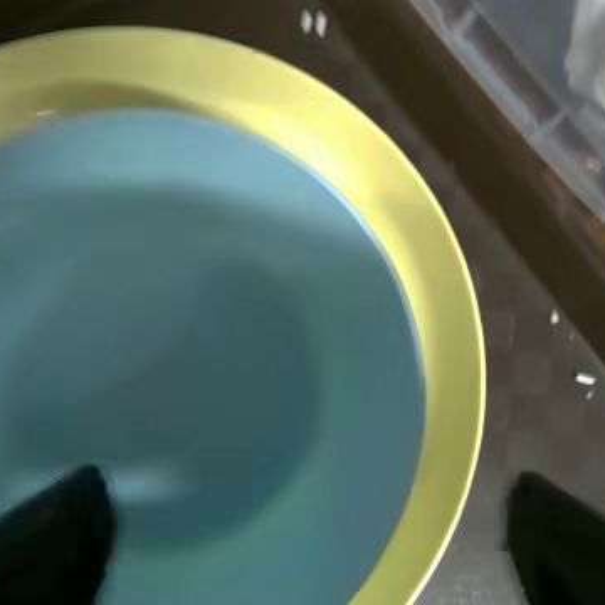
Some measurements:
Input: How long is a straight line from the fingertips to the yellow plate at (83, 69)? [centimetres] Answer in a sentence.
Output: Distance from the claw tips to the yellow plate is estimated at 12.9 cm.
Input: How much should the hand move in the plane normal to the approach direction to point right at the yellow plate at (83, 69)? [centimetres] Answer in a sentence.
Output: The alignment correction needed for the yellow plate at (83, 69) in the gripper frame is 6.2 cm left and 6.4 cm up.
